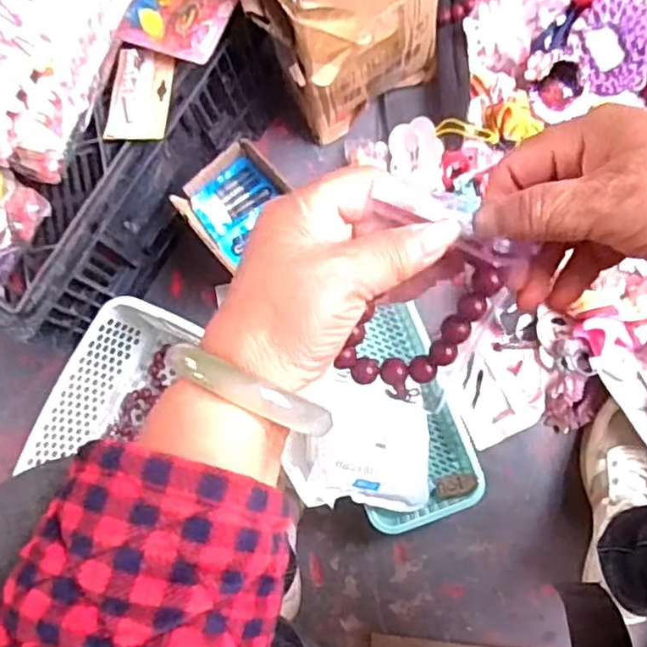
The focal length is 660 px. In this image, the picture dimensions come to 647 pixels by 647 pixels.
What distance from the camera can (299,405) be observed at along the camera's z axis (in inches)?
10.23

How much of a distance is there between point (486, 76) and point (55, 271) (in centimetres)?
51.0

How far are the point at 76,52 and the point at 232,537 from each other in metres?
0.495

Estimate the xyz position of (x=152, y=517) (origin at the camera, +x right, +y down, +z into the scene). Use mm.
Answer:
(-63, 72, 237)

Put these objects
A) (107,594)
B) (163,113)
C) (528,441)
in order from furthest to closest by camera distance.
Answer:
(528,441)
(163,113)
(107,594)

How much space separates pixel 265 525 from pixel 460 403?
1.586 ft

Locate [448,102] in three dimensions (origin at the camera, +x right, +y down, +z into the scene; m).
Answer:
(0.142, -0.241, 0.778)

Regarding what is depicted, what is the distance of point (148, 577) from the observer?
231 mm

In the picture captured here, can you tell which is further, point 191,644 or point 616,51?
point 616,51

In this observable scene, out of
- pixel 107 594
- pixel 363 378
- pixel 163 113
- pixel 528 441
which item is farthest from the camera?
pixel 528 441

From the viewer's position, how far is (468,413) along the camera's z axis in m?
0.702

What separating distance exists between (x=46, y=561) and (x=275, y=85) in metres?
0.638

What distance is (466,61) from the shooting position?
778 mm

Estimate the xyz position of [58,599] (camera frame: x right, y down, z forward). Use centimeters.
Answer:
(-9.8, 10.2, 23.2)

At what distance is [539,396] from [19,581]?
585mm

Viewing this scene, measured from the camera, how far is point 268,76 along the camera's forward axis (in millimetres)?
762

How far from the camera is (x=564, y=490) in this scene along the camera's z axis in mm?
712

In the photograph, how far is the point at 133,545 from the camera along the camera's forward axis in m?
0.234

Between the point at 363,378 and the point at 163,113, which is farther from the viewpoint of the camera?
the point at 163,113

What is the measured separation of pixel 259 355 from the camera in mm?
255

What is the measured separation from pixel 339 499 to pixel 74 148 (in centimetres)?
41.2

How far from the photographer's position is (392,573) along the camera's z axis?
0.716 m

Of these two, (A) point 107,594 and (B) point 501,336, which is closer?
(A) point 107,594
